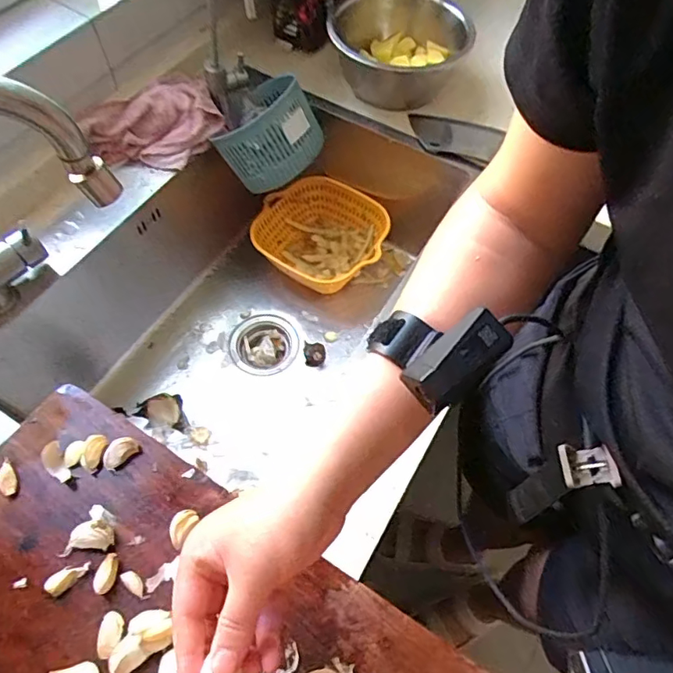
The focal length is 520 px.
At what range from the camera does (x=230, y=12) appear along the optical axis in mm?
770

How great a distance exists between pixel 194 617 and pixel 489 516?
0.727 meters

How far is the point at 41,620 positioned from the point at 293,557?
0.854 feet

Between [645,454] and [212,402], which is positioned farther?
[212,402]

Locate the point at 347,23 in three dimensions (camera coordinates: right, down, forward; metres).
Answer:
(0.015, -0.456, 0.754)

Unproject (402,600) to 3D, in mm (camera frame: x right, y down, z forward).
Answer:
(143, 571, 1121)

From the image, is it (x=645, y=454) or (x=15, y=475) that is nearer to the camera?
(x=645, y=454)

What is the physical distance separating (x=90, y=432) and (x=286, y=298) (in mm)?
446

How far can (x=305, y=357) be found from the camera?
0.824 meters

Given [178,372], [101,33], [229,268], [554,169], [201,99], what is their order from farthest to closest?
[229,268], [178,372], [201,99], [101,33], [554,169]

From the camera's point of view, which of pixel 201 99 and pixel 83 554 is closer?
pixel 83 554

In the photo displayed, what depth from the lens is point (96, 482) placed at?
47.4cm

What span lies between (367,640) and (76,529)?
265mm

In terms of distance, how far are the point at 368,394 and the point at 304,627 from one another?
1.348 ft

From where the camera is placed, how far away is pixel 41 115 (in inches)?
13.29

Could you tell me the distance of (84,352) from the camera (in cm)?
71.5

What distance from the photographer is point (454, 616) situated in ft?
3.630

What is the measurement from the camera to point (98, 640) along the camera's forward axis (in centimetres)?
41.0

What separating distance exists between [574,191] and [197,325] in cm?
62.1

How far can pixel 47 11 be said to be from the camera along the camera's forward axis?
581 millimetres

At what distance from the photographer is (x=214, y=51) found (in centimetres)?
81.8

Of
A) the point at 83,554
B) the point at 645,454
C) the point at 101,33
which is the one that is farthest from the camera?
the point at 101,33

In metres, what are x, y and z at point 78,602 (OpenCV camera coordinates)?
(-0.214, 0.221, 0.429)
